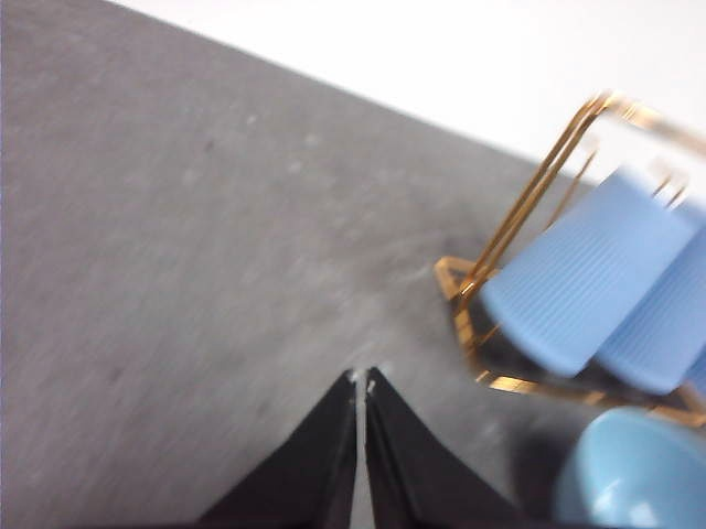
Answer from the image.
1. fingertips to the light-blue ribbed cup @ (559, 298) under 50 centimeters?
Yes.
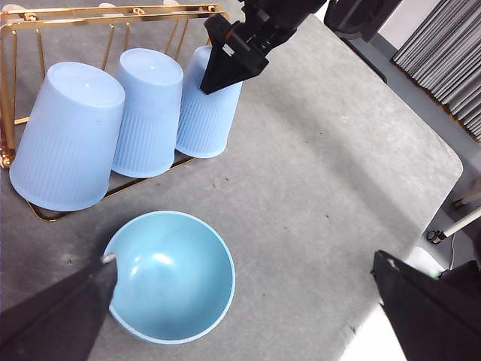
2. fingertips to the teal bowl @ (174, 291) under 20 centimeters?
No.
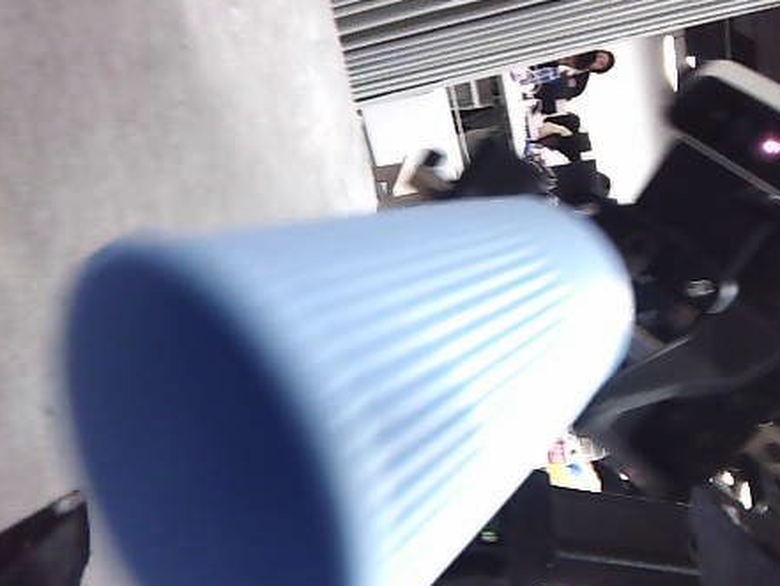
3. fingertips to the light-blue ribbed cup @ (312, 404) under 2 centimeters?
No.
